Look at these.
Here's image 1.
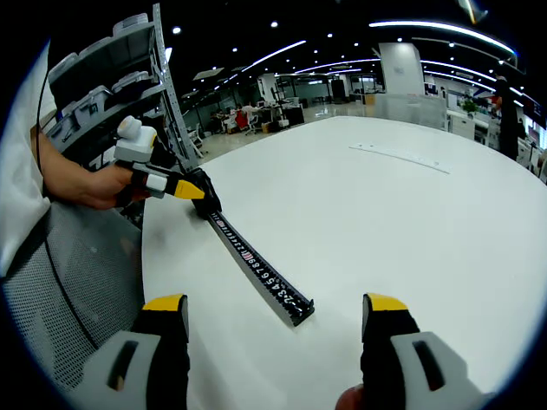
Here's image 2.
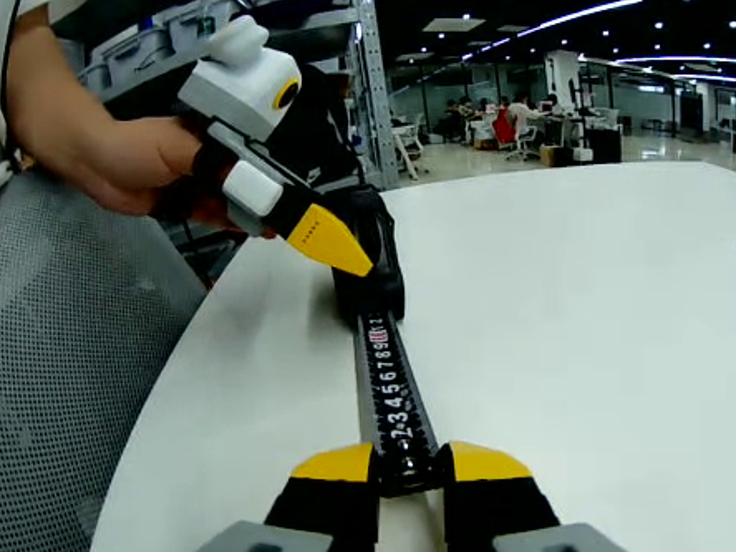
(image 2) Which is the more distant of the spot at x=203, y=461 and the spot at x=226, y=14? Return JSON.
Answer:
{"answer": "spot at x=226, y=14"}
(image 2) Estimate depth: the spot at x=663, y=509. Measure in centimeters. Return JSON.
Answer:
{"answer_cm": 7.2}
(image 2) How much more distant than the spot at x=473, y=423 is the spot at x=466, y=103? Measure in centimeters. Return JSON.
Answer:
{"answer_cm": 538.7}
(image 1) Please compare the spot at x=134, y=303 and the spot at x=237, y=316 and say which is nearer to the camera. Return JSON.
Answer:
{"answer": "spot at x=237, y=316"}
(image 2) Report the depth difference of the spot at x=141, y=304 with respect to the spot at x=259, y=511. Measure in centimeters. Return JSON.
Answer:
{"answer_cm": 14.2}
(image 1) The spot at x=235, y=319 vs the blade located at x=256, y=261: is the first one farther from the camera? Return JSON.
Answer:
{"answer": false}
